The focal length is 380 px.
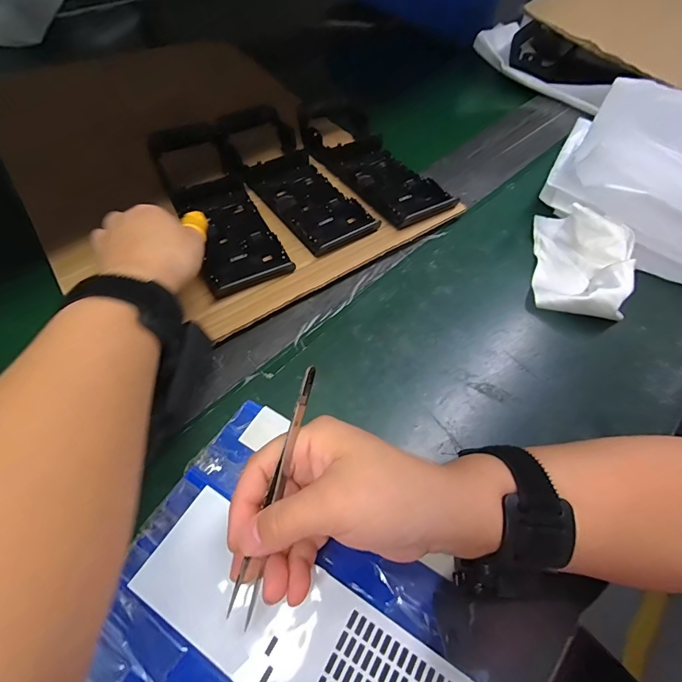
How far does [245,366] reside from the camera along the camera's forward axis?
306 mm

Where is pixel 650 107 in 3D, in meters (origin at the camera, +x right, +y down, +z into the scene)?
(0.302, -0.228, 0.374)

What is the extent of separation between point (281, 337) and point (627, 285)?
0.305 m

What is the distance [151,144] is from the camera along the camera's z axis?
0.409 metres

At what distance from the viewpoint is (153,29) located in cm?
86.6

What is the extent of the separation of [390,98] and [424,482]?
3.243 ft

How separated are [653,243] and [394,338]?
29.3 centimetres

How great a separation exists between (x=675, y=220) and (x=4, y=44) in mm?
992

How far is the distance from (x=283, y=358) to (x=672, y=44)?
1.056m

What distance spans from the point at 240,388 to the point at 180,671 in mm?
167

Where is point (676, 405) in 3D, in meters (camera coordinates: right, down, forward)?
(0.272, 0.053, 0.310)

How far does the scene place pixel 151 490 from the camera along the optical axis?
0.251 m

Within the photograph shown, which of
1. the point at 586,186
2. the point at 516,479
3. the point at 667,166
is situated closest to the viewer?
the point at 516,479

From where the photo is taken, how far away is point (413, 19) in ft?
2.510

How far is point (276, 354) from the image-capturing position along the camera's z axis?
0.313 m

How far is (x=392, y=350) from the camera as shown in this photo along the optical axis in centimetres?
32.2

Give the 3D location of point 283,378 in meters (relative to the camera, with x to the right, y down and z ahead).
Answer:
(-0.046, 0.029, 0.302)

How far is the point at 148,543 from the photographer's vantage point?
9.08 inches

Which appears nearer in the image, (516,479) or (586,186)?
(516,479)

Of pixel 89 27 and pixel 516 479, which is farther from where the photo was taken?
pixel 89 27

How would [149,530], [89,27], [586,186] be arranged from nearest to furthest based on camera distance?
1. [149,530]
2. [586,186]
3. [89,27]

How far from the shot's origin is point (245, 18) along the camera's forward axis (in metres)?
0.876

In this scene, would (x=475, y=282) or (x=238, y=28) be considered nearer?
(x=475, y=282)
